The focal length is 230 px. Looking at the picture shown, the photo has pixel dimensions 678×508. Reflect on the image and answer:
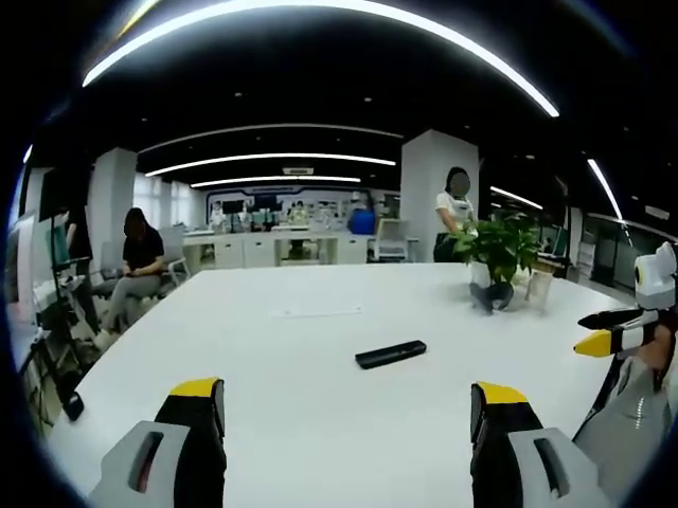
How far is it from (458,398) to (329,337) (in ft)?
0.97

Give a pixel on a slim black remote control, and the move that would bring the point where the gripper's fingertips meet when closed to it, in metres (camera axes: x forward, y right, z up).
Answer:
(390, 354), offset (0.277, 0.079, -0.107)

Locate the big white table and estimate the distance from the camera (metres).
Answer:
(318, 423), 0.248 metres

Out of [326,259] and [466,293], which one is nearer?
[466,293]

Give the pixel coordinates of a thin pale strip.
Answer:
(318, 312)

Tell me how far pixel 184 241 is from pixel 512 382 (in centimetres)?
320.5

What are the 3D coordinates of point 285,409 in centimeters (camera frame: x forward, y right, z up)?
(26.9, -9.2, -19.8)

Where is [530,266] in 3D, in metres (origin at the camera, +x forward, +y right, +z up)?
(0.604, 0.635, 0.016)

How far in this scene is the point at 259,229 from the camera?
14.331ft

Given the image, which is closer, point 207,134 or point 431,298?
point 431,298

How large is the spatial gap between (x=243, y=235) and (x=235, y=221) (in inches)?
91.57

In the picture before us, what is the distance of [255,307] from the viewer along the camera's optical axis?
1.992 feet

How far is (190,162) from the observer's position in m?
3.02

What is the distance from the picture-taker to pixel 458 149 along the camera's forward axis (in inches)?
98.74

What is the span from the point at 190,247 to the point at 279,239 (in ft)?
4.97

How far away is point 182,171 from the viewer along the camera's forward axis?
11.342ft

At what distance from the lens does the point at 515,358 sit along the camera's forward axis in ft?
1.17

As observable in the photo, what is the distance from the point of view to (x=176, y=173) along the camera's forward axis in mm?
3317

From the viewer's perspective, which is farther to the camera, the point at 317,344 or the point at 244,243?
the point at 244,243

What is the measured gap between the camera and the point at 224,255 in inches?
90.83
